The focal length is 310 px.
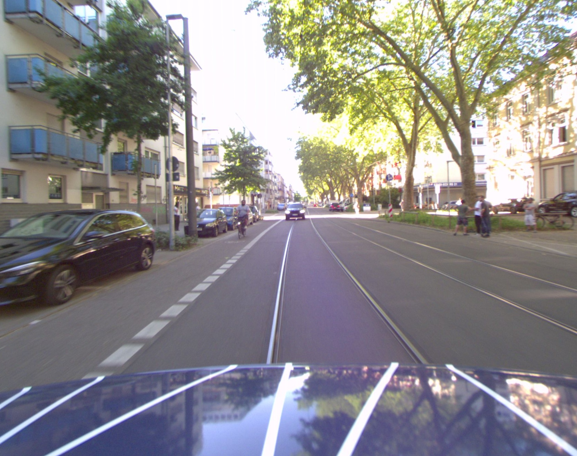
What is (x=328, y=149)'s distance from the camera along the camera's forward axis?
53231mm

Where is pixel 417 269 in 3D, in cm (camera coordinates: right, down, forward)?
(310, 98, 760)

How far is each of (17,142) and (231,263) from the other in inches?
403

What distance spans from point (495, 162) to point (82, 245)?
38.5 meters

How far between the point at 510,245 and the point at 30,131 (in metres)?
18.5

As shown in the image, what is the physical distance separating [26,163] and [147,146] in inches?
407

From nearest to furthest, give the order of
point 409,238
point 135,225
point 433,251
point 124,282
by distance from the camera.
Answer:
point 124,282
point 135,225
point 433,251
point 409,238

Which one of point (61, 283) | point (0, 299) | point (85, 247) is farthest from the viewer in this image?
point (85, 247)

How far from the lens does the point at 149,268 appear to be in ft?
26.9

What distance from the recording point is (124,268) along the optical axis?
8.06 m

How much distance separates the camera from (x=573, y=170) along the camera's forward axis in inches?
935

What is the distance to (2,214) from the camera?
12.0m

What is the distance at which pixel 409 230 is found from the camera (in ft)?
58.3

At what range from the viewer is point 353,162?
2157 inches

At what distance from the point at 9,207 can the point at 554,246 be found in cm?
1997

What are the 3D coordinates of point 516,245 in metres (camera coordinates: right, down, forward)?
(8.14, 0.58, 11.24)

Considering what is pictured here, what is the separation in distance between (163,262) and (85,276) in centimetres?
403

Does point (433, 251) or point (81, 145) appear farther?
point (81, 145)

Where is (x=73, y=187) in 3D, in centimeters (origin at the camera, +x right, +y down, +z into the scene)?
(-1077, -207, 1557)

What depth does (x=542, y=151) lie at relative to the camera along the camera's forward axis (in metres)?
26.5

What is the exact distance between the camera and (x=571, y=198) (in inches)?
828

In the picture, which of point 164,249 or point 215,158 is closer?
point 164,249
